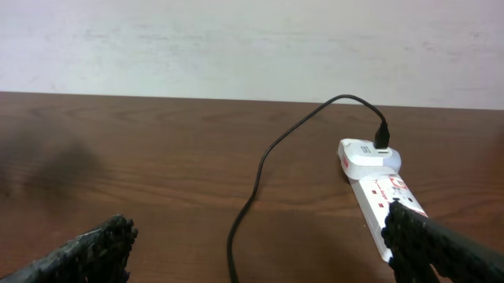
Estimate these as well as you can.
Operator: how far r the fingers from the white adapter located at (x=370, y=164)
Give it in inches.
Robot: 10.8
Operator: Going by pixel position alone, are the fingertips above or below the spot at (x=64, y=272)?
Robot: above
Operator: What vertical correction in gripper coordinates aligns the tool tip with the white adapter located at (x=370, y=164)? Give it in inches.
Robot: 3.6 down
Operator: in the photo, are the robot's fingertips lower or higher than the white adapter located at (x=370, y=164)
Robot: lower
